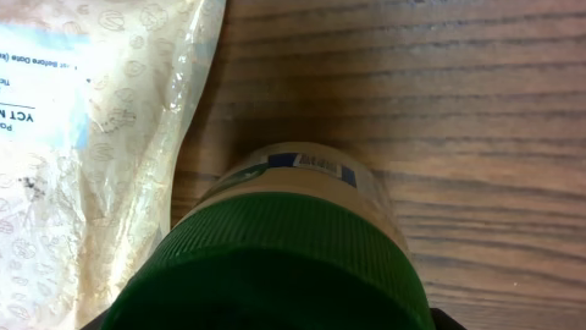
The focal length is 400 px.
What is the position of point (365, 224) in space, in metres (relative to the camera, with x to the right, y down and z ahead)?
(0.014, 0.012, 0.077)

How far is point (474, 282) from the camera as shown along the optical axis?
5.83 inches

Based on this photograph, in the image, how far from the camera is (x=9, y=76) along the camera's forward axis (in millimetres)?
113

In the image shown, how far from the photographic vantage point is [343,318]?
6.0cm

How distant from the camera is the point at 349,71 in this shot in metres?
0.135

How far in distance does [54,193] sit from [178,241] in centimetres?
7.9

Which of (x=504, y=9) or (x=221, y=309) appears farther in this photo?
(x=504, y=9)

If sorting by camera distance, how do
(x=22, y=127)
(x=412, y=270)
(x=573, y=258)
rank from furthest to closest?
(x=573, y=258), (x=22, y=127), (x=412, y=270)

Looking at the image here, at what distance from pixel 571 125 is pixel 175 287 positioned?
0.437ft

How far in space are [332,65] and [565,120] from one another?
7.8 centimetres

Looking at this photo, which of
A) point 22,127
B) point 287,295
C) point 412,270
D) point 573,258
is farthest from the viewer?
point 573,258

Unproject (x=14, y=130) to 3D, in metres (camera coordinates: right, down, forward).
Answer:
(-0.084, -0.010, 0.117)

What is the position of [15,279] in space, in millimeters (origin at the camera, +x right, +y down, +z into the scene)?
(-97, 40, 134)

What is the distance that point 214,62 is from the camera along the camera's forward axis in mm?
139

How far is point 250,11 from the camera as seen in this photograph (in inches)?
5.27

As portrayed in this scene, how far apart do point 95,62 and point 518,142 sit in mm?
136

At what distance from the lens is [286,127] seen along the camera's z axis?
14.2cm

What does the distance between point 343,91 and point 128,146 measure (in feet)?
0.238

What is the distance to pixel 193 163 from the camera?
15.0 cm

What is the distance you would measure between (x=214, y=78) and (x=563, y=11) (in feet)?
0.369

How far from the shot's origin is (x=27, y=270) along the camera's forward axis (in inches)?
5.20

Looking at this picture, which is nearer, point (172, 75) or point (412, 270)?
point (412, 270)
